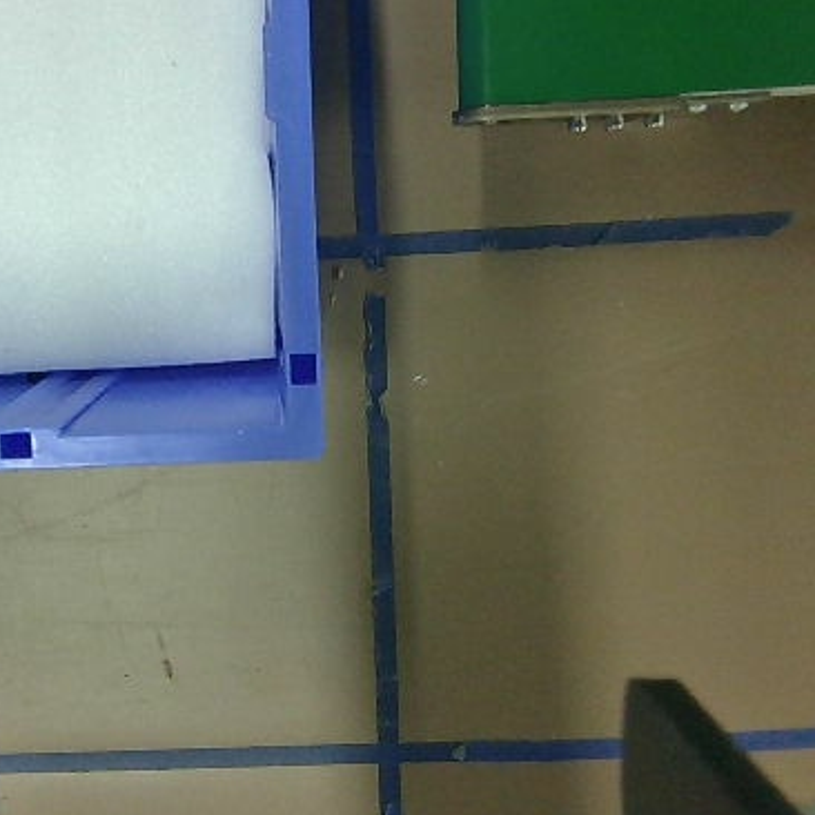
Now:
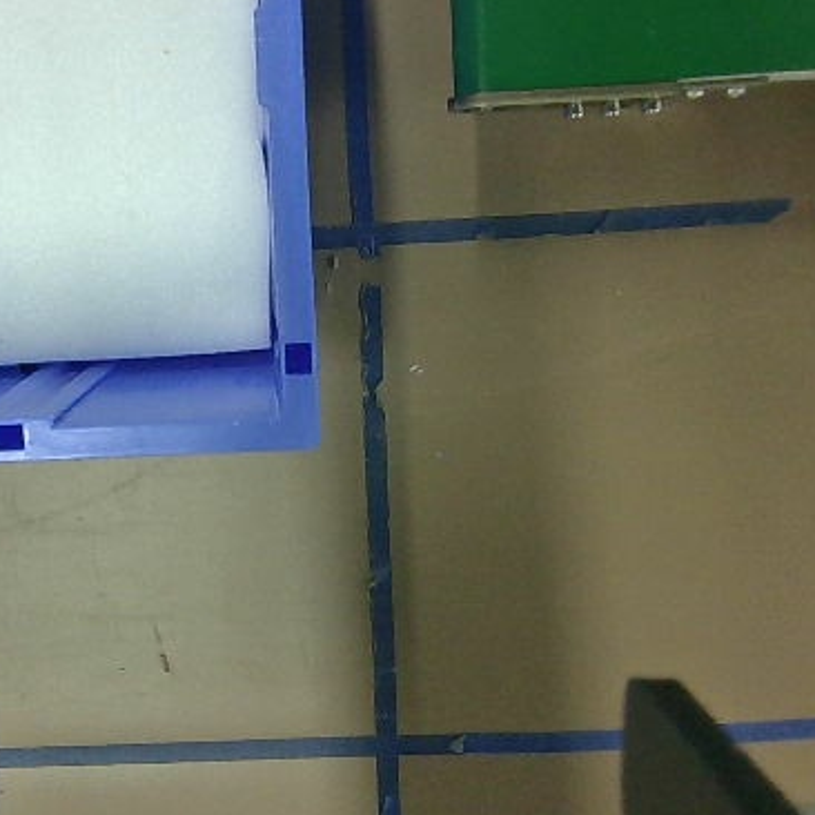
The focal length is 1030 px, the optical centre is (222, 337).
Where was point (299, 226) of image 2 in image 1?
[305, 236]
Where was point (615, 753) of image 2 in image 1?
[617, 760]
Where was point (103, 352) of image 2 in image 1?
[109, 361]
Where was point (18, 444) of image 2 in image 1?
[26, 452]
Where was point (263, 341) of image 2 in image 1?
[268, 351]
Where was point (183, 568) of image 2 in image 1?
[188, 576]
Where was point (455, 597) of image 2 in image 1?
[458, 606]
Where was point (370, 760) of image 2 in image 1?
[372, 767]
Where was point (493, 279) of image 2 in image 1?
[496, 290]
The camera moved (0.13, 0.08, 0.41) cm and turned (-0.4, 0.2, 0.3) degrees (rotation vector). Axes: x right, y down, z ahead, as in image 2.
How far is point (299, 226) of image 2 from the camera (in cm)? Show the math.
In image 1: (305, 236)
Lens distortion: small
With the camera's turn undone = (305, 236) rotated by (0.4, -0.2, -0.3) degrees = (301, 228)
Parallax in x = 301 - 299 = 2 px, too small to triangulate
Estimated depth ≈ 32.4 cm
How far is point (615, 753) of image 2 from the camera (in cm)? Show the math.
In image 1: (617, 760)
Lens distortion: small
With the camera's turn undone = (617, 760) rotated by (0.4, -0.2, -0.3) degrees = (614, 749)
Parallax in y = 749 - 753 = -4 px, too small to triangulate
Estimated depth ≈ 47.5 cm
